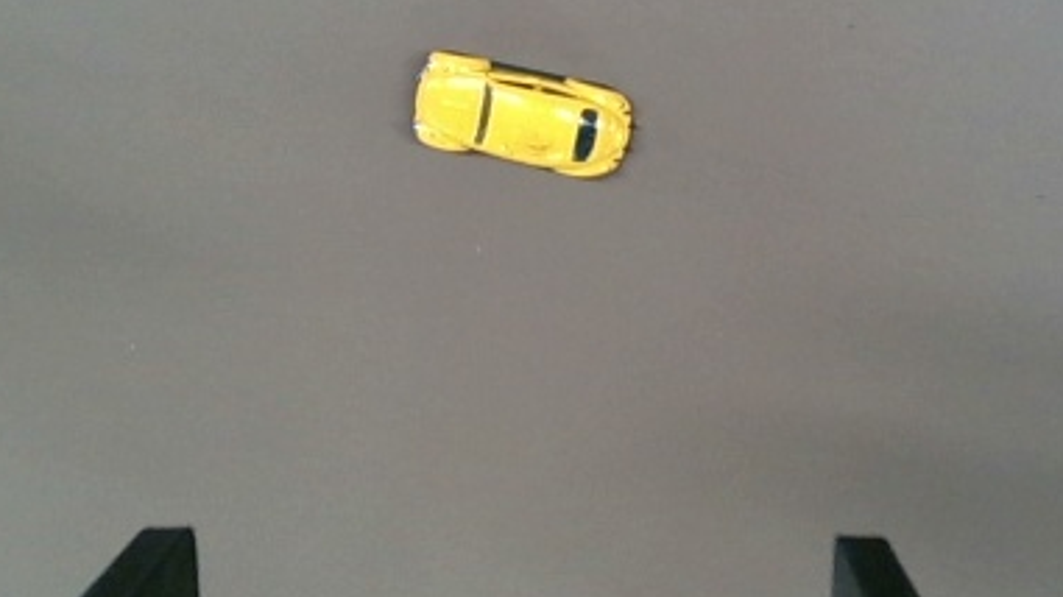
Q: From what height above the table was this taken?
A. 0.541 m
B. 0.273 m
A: A. 0.541 m
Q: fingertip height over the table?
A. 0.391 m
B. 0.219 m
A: A. 0.391 m
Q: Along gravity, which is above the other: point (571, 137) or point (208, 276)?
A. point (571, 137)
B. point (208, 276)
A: A. point (571, 137)
